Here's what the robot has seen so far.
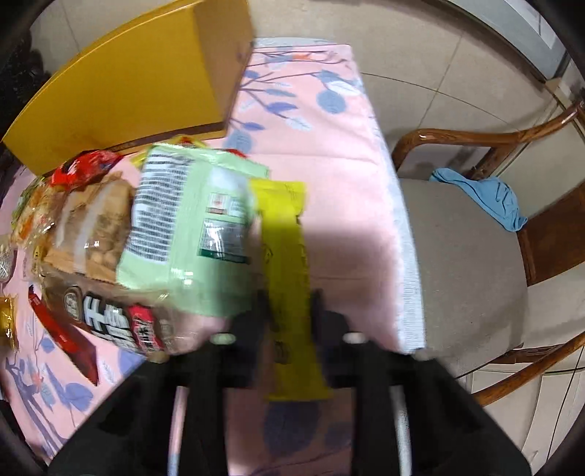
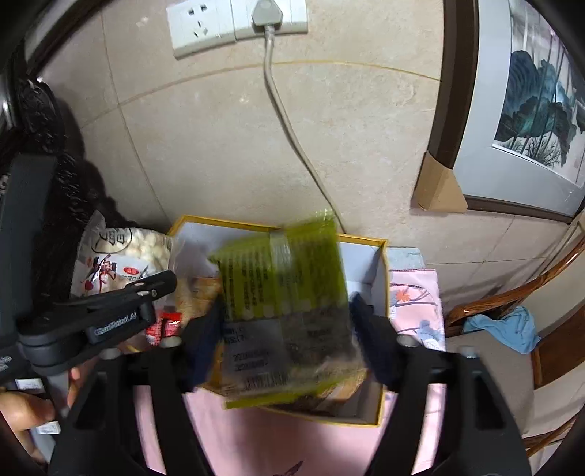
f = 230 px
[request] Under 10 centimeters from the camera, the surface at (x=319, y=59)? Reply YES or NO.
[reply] NO
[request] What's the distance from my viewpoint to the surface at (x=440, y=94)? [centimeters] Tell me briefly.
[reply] 19.6 centimeters from the camera.
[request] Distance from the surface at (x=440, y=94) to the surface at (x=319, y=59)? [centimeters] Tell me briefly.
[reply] They're about 16.2 centimeters apart.
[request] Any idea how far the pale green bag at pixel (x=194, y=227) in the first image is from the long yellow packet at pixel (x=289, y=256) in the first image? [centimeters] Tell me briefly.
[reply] The distance is about 5.5 centimeters.
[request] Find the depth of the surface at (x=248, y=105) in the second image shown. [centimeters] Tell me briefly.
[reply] I'd estimate 25.0 centimeters.
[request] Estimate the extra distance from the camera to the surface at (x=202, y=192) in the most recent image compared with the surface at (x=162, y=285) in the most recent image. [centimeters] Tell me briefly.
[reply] About 22.4 centimeters further away.
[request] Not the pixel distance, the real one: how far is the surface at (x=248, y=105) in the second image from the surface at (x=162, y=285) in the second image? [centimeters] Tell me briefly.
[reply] 23.5 centimeters
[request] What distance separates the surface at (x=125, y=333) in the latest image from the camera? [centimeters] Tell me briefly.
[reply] Roughly 8.9 centimeters.
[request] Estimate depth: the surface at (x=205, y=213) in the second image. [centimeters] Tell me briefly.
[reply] 40.1 centimeters from the camera.
